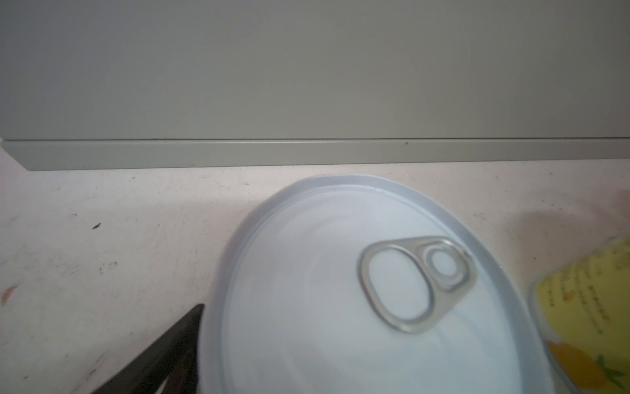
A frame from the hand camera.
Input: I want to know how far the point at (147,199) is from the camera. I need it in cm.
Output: 13.8cm
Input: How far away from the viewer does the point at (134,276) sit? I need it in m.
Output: 0.110m
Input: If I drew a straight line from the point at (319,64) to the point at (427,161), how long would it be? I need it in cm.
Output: 12.0cm
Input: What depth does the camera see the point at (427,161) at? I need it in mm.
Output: 187mm
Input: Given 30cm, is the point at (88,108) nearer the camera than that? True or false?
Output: True
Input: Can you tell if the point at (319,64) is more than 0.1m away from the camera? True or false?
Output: True
